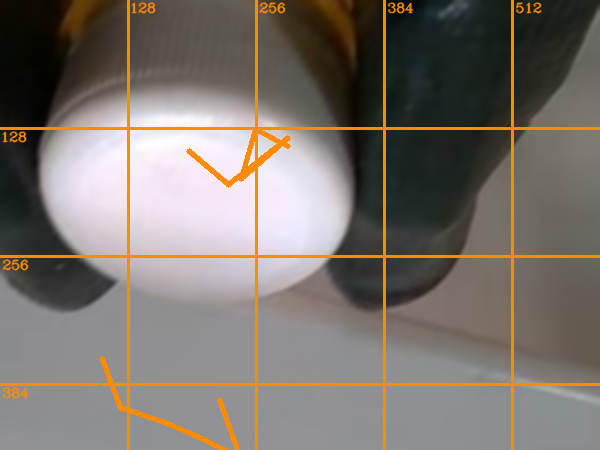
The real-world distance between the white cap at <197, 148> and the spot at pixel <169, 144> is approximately 0.2 cm.
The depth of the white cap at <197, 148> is 6.7 cm.
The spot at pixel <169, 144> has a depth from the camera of 6.7 cm.
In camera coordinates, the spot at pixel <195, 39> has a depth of 6.8 cm.
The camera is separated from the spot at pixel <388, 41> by 6.0 cm.
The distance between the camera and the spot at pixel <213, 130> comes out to 6.6 cm.
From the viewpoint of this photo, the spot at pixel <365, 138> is 6.9 cm away.
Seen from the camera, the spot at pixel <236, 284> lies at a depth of 8.1 cm.
